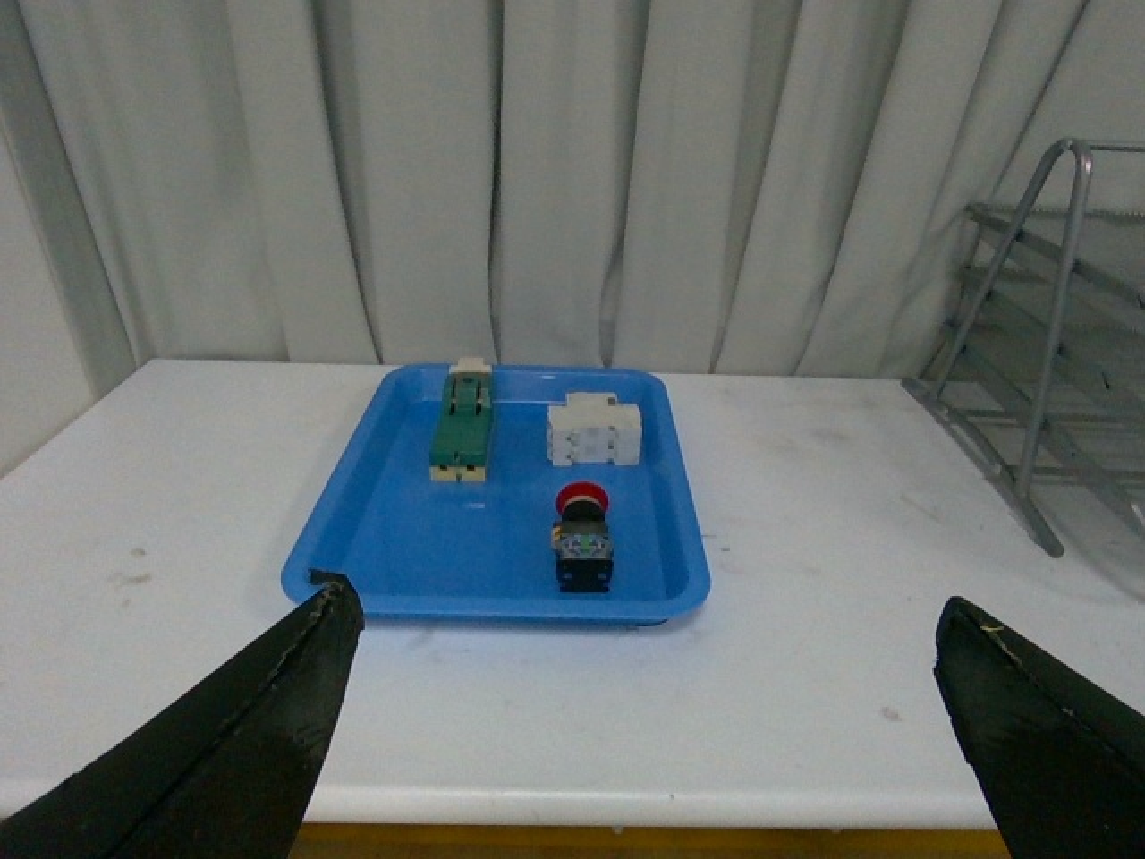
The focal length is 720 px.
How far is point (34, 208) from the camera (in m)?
0.59
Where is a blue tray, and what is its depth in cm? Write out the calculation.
Location: (405, 535)
Endpoints: (325, 488), (691, 497)
Span in the image = √((691 - 325)² + (497 - 488)²) = 366 px
True span ≈ 25.9 cm
Depth = focal length × true span / span in the image = 720 × 25.9 / 366 = 51.0 cm
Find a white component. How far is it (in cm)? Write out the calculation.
Location: (594, 432)
Endpoints: (550, 429), (641, 429)
Span in the image = 641 - 550 = 91 px
True span ≈ 7.3 cm
Depth = focal length × true span / span in the image = 720 × 7.3 / 91 = 57.8 cm
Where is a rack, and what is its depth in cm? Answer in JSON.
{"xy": [1052, 340], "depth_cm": 50.8}
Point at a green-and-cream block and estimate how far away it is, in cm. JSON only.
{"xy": [464, 439], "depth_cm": 55.9}
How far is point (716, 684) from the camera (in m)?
0.41
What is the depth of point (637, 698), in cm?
39.8
